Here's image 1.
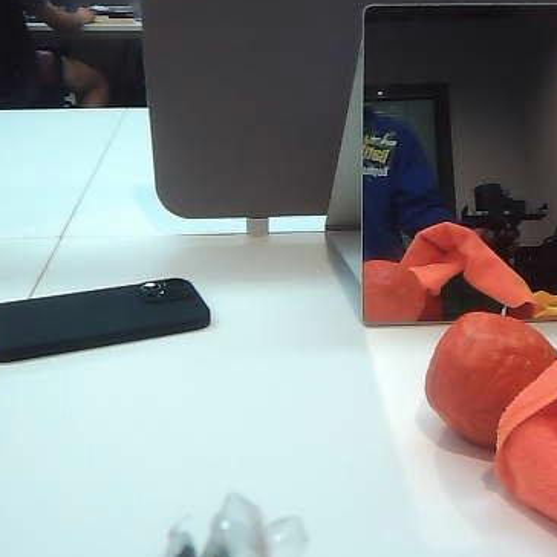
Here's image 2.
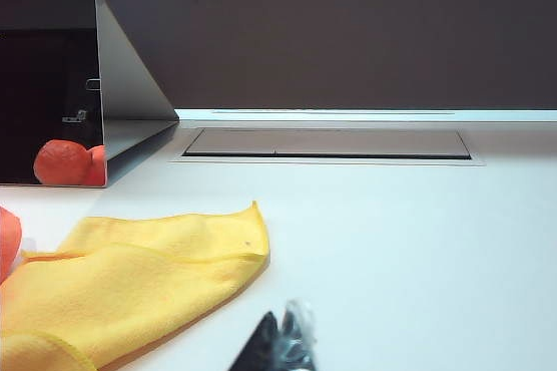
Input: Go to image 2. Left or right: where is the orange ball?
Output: Left.
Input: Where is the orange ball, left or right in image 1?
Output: Right.
